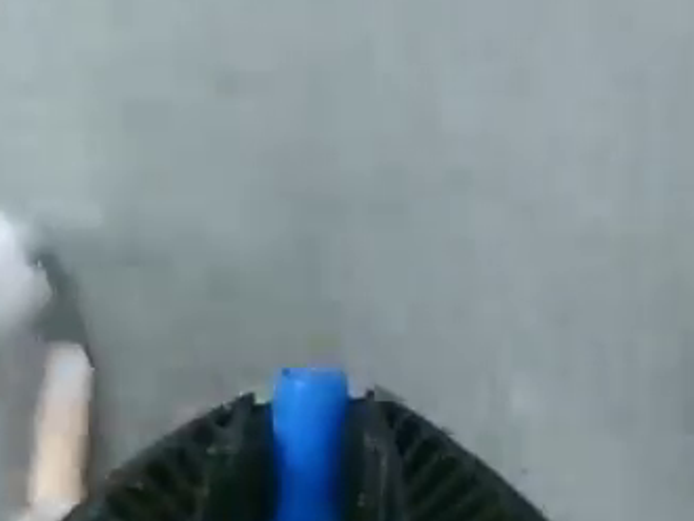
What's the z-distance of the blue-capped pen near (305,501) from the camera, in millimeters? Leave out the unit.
131
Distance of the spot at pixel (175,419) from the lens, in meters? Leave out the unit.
0.275
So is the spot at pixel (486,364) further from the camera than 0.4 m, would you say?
no
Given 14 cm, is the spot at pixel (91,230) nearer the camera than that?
no
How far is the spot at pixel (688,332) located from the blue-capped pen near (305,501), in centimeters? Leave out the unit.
18.1
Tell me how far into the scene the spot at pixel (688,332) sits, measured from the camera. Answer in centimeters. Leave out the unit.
27.8
